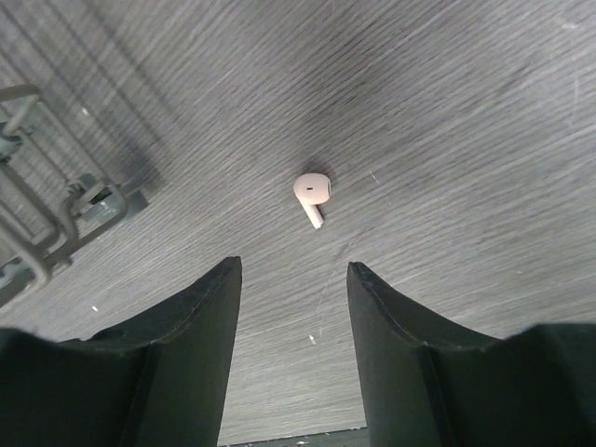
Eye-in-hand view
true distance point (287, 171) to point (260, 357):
15.3 centimetres
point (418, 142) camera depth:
15.9 centimetres
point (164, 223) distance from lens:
22.5 centimetres
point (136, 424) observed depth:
6.1 centimetres
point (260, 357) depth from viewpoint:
26.9 centimetres
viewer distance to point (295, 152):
17.7 centimetres
